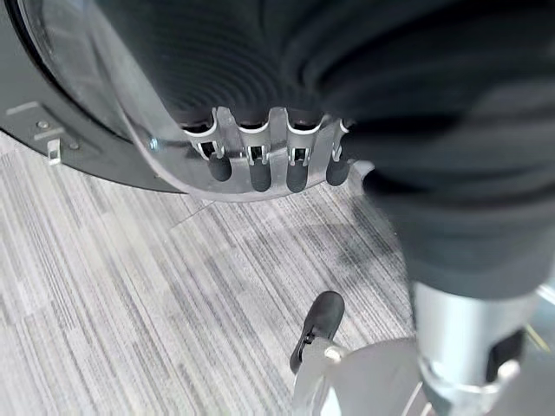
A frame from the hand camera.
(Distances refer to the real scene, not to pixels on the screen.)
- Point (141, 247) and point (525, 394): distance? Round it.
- ~64 centimetres
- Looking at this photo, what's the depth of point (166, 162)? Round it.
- ~24 centimetres
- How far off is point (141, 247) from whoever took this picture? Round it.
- ~60 centimetres
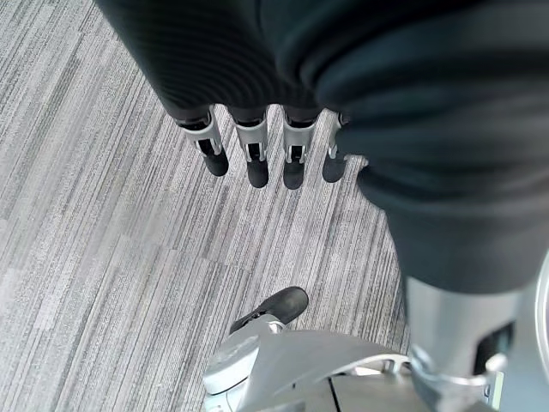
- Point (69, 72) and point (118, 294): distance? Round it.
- ~52 centimetres
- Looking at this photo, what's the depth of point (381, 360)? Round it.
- ~15 centimetres
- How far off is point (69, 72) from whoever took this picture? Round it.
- ~62 centimetres
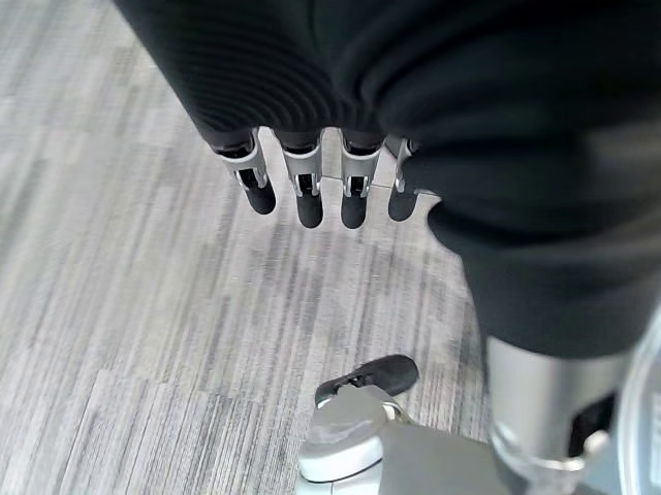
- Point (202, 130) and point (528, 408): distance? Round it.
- ~12 centimetres
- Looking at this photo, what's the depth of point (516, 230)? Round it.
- ~6 centimetres
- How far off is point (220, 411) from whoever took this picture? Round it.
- ~53 centimetres
